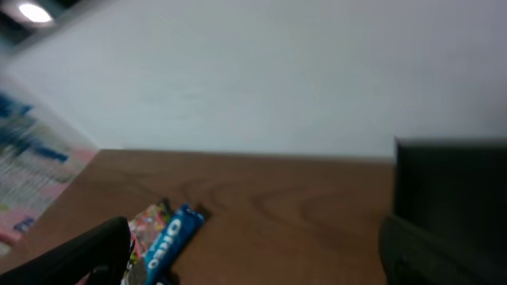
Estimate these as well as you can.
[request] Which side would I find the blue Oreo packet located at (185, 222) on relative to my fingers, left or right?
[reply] left
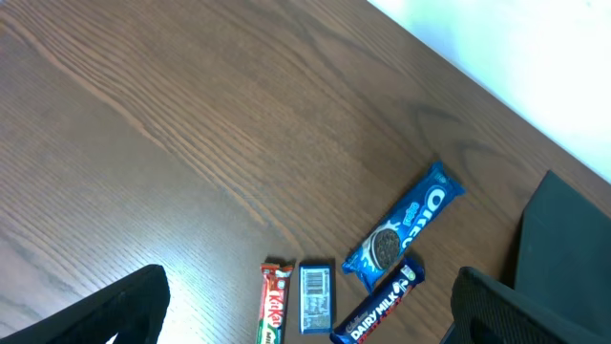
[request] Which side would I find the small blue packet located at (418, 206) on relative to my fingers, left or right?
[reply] right
